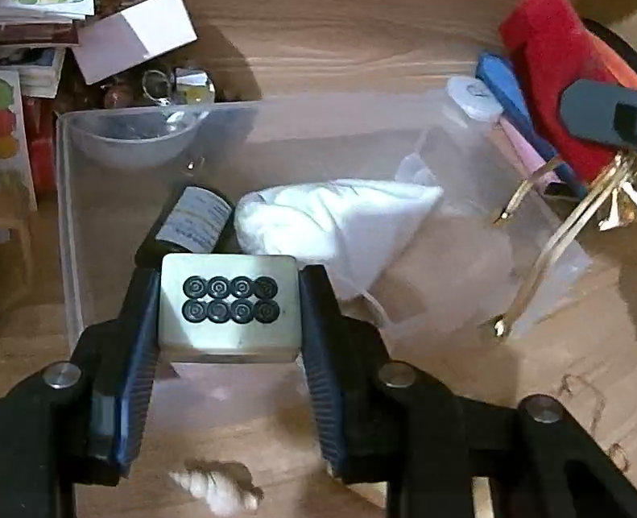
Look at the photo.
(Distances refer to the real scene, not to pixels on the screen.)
Operator: Straight-line distance, the spot at column 299, row 88 to the spot at column 610, row 14?
Robot: 35.1 cm
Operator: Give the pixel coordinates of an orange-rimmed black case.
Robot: No orange-rimmed black case in this image
Operator: Range to the spot at column 445, row 220?
Robot: 26.3 cm
Operator: Quick one: the spot at column 359, row 72 nearer the lens than the small dark bottle?
Robot: No
Operator: What is the distance between the camera and the white seashell?
Robot: 20.4 cm
Operator: Which one is deeper in the image, the spot at column 568, row 308 or the pale mahjong tile?
Robot: The spot at column 568, row 308
